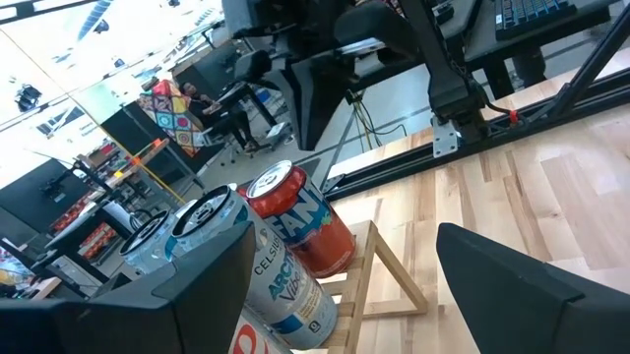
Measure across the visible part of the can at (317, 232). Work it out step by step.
Actual size ≈ 12.8 cm
Edges: (263, 172), (347, 266)
Size in pixels = √((347 - 263)² + (266 - 172)²) = 126 px
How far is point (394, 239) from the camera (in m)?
0.575
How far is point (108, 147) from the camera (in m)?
4.120
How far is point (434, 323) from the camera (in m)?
0.412
